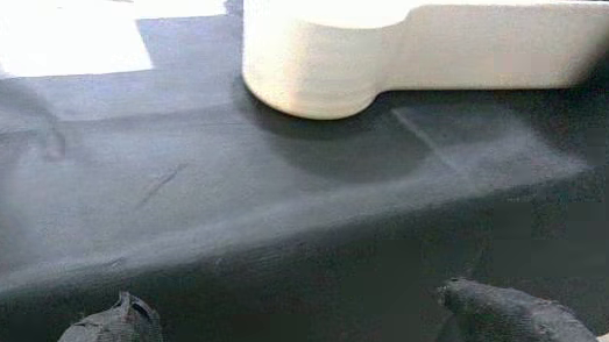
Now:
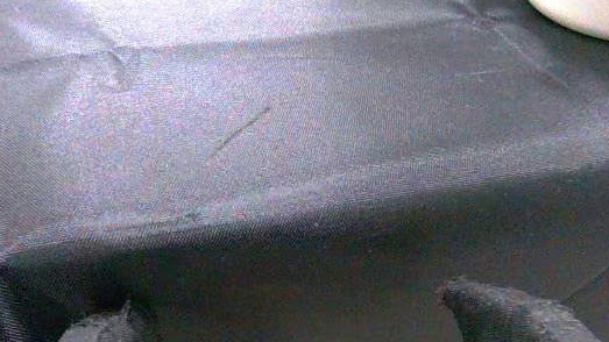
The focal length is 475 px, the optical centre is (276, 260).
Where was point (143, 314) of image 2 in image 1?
on the gripper
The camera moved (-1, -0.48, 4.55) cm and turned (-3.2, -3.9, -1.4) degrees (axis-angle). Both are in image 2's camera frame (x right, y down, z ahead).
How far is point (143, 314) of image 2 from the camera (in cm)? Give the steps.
In image 1: it moves with the camera, so can't triangulate
Depth by eye ≈ 9.5 cm
